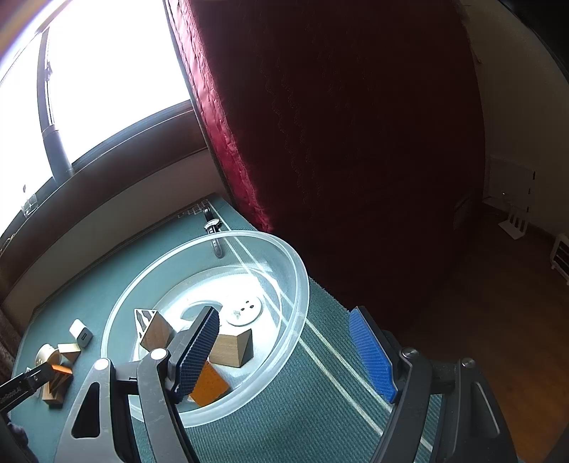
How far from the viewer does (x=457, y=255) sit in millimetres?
868

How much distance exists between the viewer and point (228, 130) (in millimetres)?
274

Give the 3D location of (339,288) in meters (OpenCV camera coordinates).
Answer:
(0.117, 0.083, 0.463)

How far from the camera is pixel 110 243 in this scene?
44.4 cm

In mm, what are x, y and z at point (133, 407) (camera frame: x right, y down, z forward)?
(-114, 117, 102)

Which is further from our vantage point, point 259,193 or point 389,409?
point 259,193

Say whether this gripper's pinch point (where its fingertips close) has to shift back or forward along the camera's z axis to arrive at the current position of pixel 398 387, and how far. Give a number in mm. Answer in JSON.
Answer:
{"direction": "back", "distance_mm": 73}

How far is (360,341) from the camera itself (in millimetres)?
96

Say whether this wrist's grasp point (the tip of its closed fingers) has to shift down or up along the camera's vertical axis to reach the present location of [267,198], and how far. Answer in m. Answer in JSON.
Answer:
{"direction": "up", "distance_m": 0.115}

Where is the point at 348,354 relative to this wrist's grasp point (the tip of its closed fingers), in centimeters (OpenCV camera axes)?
(4.5, 3.9, 1.4)

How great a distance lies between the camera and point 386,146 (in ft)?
1.210

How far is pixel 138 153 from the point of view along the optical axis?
0.399 meters

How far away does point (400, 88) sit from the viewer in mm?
333

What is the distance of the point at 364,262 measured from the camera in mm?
466

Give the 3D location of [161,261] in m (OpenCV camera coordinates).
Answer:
(-0.164, 0.015, 0.255)

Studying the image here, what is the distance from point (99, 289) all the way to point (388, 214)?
62.4 cm

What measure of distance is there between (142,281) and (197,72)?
1.167 feet

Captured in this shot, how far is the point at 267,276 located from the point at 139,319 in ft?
0.475

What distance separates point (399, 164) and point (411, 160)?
54mm

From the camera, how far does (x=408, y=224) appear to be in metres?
0.502

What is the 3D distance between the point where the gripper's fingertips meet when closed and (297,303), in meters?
0.025

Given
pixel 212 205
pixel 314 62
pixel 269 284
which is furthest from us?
pixel 212 205

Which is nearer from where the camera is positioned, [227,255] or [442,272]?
[227,255]

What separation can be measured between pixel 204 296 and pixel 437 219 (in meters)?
0.702

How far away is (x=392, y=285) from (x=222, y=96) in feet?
1.994

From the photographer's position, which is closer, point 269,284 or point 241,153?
point 269,284

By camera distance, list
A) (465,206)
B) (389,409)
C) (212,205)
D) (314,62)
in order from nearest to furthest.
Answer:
(389,409), (314,62), (212,205), (465,206)
